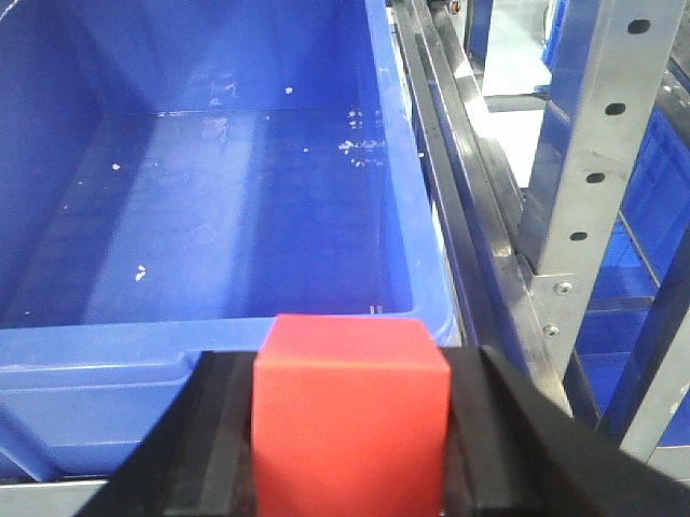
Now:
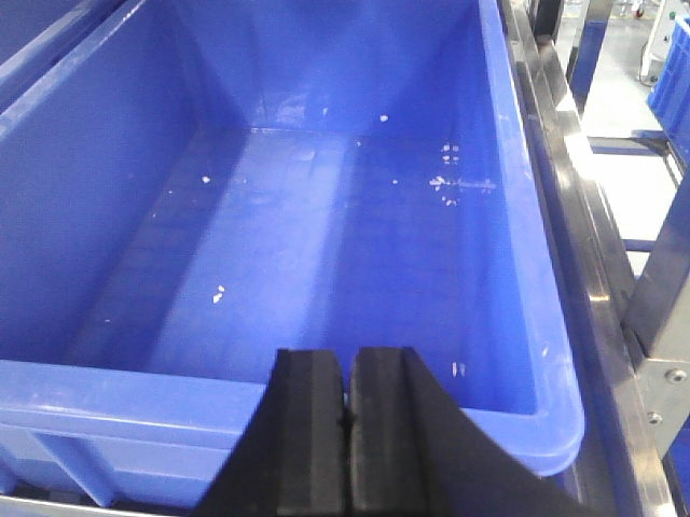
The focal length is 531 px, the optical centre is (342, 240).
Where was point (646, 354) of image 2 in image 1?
[535, 272]
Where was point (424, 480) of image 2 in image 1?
on the gripper
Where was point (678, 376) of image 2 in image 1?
[565, 288]
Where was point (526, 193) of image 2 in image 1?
[404, 133]
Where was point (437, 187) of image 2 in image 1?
[346, 151]
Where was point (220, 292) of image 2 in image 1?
[141, 271]
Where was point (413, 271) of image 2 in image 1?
[328, 230]
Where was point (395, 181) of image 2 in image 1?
[305, 149]
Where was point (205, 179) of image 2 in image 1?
[115, 166]
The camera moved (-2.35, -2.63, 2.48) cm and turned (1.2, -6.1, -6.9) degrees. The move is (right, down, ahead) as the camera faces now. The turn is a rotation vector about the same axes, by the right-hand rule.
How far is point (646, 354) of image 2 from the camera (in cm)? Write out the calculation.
In image 1: (535, 272)
Lens distortion: small
Without the rotation = (535, 272) rotated by (-1.2, 6.1, 6.9) degrees = (596, 312)
Disparity in x = 596 − 646 = -50 px
Pixels from centre = 596 − 342 = 254 px
Depth = (focal length × move right − pixels from centre × move ahead) ÷ disparity = (531 × (-2.35) − 254 × 2.48) ÷ (-50) = (-1247.85 − 629.92) ÷ (-50) = -1877.77 ÷ (-50) = 37.6 cm
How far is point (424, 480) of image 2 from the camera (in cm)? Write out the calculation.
In image 1: it moves with the camera, so can't triangulate
Depth ≈ 7.7 cm
